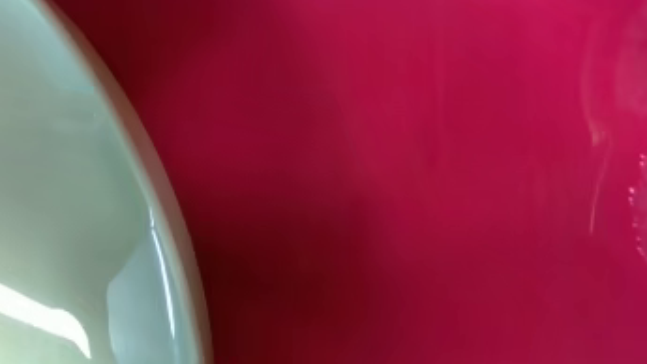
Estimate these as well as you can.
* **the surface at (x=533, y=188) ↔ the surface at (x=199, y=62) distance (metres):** 0.05
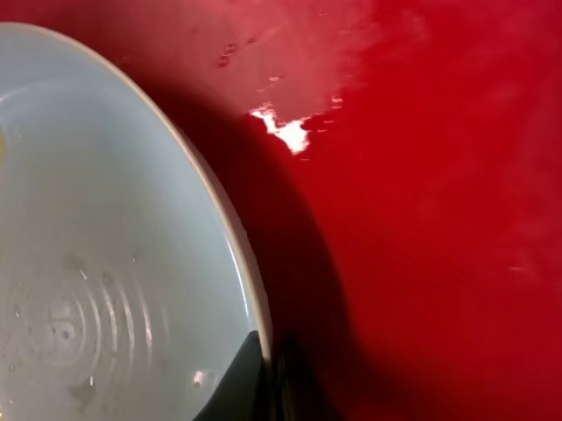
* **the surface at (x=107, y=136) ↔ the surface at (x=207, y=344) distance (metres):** 0.07
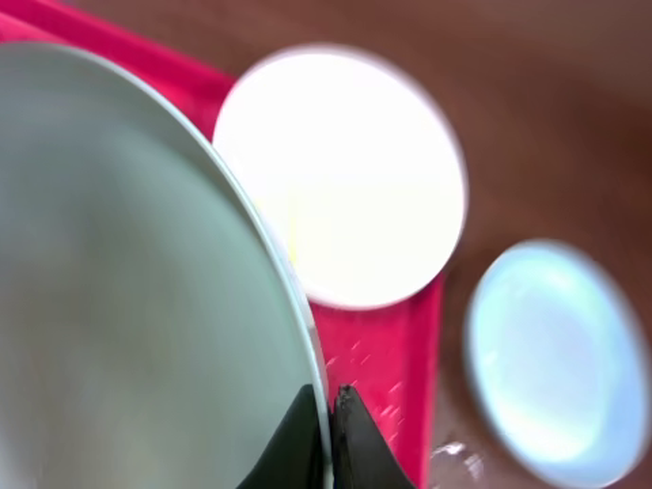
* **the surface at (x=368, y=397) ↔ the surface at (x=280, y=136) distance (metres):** 0.19
